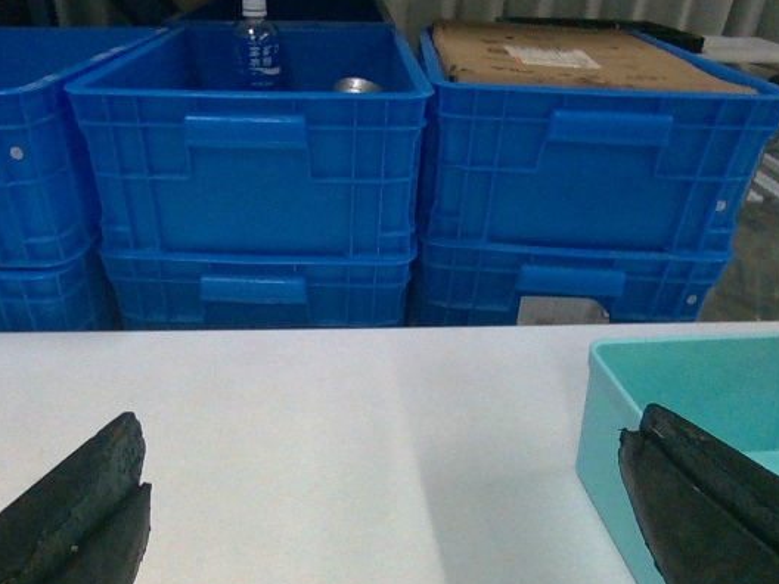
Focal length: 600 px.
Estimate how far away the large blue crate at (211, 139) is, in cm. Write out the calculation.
Real size ≈ 29.0 cm
Edges: (87, 138), (419, 141)
Size in the image = √((419 − 87)² + (141 − 138)²) = 332 px
Distance = focal length × real size ÷ size in the image = 600 × 29.0 ÷ 332 = 52.4 cm
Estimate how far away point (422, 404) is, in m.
0.48
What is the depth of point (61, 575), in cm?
7.4
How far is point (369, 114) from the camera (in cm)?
50.6
